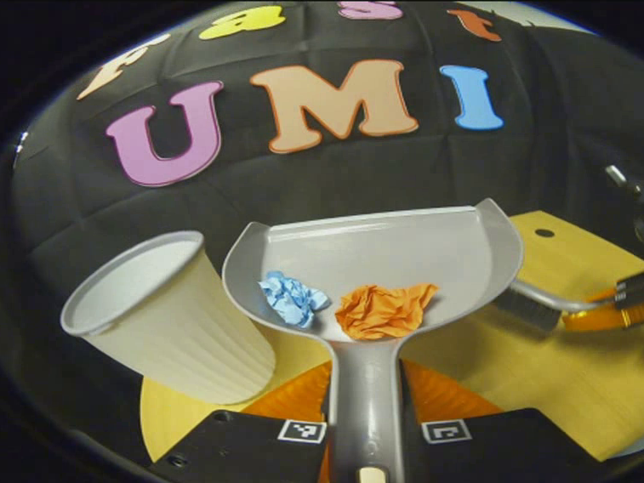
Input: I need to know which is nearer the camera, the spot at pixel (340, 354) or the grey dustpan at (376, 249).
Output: the spot at pixel (340, 354)
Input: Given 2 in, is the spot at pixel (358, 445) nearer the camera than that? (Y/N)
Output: N
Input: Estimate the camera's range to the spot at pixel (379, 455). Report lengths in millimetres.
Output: ~69 mm
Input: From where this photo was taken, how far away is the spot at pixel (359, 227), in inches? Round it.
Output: ~9 in
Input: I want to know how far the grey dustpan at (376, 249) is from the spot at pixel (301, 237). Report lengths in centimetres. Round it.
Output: ~6 cm
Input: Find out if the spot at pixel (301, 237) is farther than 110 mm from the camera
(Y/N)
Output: Y
